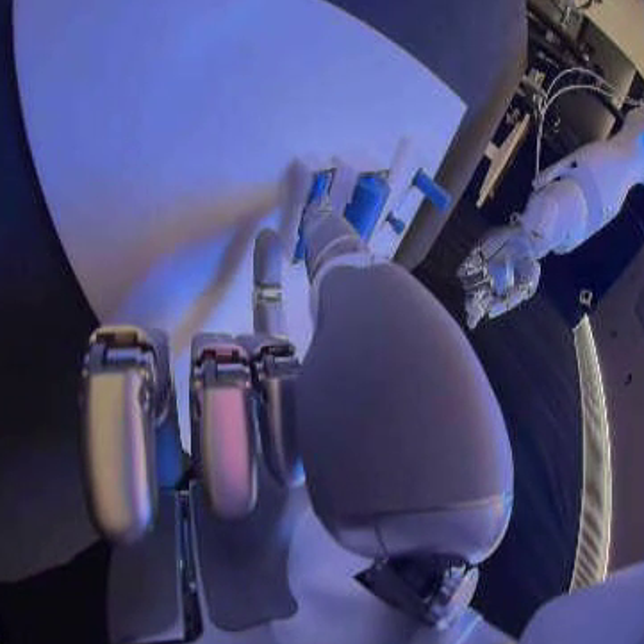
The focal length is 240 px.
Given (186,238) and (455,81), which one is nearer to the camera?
(186,238)

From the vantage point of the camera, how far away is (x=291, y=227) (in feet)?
0.484

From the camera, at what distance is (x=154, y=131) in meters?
0.058

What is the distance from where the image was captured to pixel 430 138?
0.215 metres

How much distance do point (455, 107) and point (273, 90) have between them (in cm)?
25.4

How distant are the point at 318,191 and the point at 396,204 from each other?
15.5cm

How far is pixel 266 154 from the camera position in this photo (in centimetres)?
10.1

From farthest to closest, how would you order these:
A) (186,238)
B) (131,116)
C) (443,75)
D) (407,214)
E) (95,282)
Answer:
(407,214), (443,75), (186,238), (95,282), (131,116)

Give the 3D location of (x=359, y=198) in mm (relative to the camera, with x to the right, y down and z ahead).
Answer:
(25, -63, 145)

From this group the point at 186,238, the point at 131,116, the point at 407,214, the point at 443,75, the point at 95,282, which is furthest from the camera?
the point at 407,214

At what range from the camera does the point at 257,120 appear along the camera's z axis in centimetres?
8.6

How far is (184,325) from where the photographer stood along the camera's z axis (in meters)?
0.130

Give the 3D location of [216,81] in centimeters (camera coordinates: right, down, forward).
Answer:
(-3.7, -6.9, 6.3)

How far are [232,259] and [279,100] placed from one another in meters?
0.073

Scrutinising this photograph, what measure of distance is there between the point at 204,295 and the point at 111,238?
0.064m

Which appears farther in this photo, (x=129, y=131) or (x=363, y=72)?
(x=363, y=72)

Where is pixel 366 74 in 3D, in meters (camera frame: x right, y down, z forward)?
(0.027, -0.113, 0.107)

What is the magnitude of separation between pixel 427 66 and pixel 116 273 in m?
0.229

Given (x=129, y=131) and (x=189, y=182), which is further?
(x=189, y=182)

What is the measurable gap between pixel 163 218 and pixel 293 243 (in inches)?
3.38

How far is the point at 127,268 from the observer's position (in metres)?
0.080

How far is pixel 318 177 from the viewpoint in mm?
120

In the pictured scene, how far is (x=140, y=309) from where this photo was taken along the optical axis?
0.097 m
